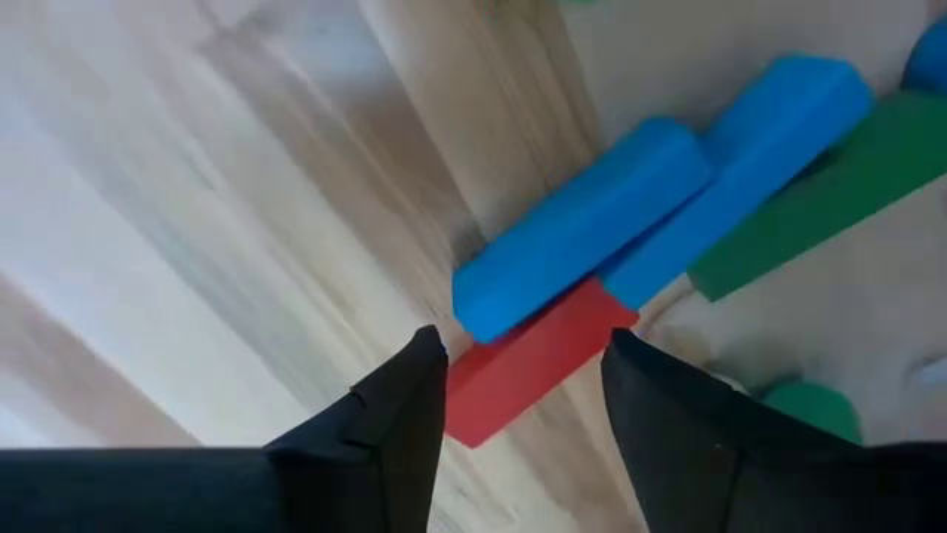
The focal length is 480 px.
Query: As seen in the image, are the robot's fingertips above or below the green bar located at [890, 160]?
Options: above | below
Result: below
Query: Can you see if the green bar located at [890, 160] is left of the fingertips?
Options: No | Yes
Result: No
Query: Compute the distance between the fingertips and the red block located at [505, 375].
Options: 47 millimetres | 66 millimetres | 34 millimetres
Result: 47 millimetres
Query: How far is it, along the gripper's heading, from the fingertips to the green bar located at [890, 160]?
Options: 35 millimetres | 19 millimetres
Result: 35 millimetres
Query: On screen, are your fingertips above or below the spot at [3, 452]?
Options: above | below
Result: above
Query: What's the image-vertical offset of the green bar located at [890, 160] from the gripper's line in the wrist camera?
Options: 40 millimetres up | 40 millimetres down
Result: 40 millimetres up
